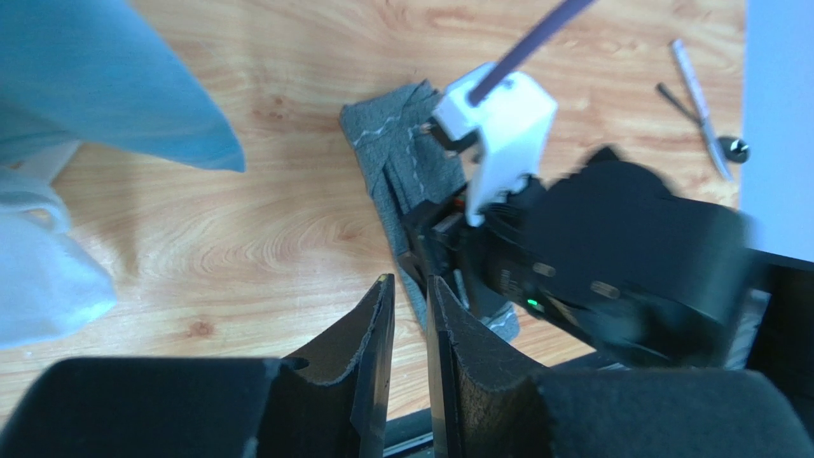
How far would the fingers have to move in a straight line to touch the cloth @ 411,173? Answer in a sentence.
The cloth @ 411,173 is located 8 in from the end effector's fingertips.
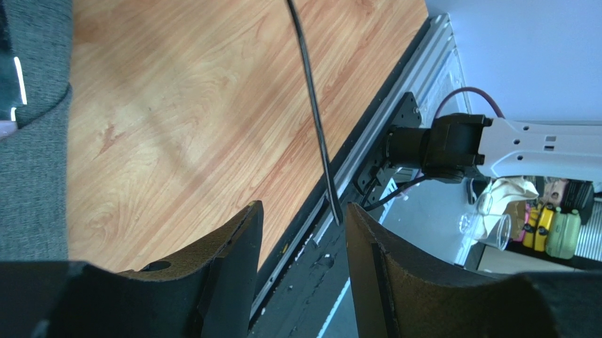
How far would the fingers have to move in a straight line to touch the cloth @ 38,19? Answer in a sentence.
The cloth @ 38,19 is located 8 in from the end effector's fingertips.
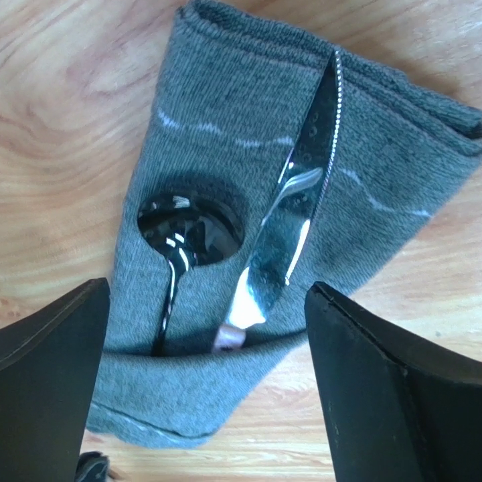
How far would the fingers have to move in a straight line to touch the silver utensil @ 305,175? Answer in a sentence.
The silver utensil @ 305,175 is located 2 in from the end effector's fingertips.
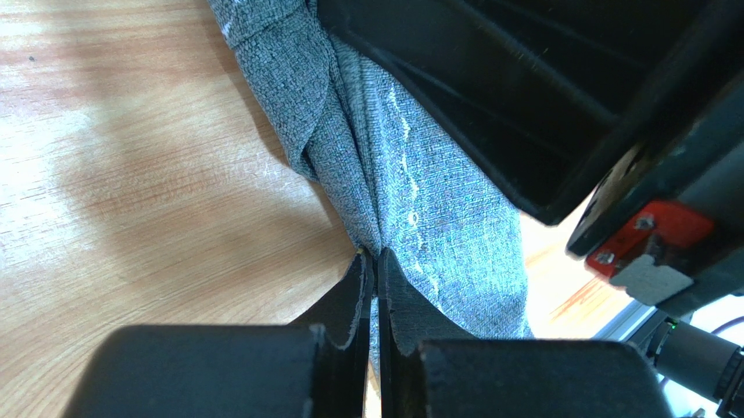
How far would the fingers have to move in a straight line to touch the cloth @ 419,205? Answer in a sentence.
The cloth @ 419,205 is located 1 in from the end effector's fingertips.
